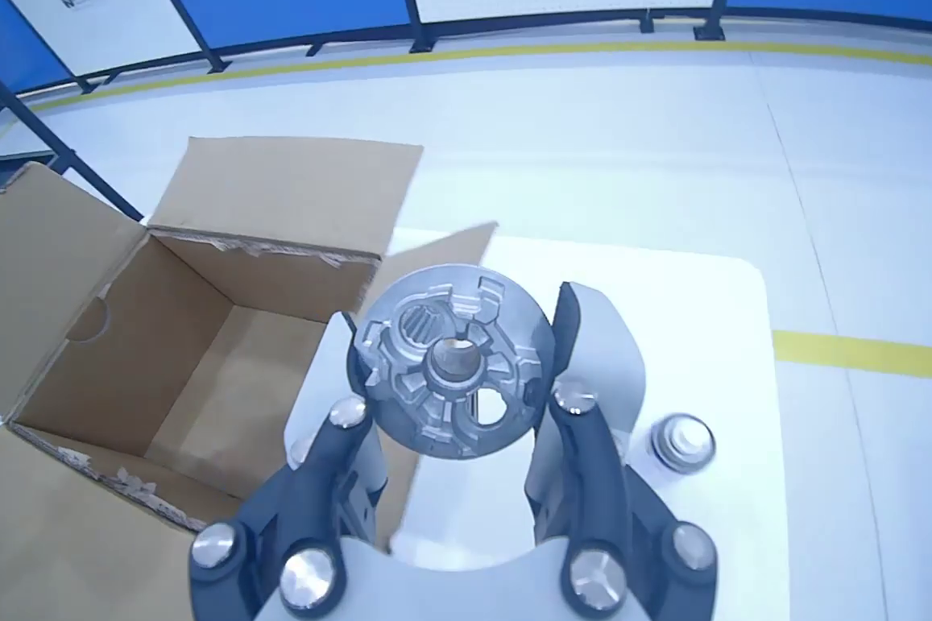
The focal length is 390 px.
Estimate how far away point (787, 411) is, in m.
0.861
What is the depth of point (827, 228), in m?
1.139
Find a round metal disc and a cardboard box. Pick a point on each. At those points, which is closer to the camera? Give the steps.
Round metal disc: pixel (453, 330), depth ≈ 10.5 cm
Cardboard box: pixel (141, 362), depth ≈ 43.0 cm
Depths: 10.5 < 43.0
Answer: round metal disc
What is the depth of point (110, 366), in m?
0.400
